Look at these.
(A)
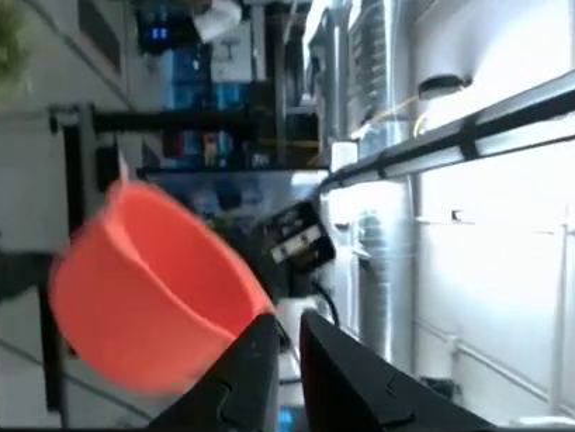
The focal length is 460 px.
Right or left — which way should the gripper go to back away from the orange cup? right
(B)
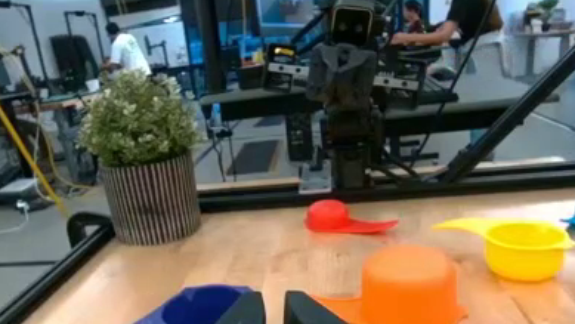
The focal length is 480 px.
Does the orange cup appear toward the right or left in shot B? right
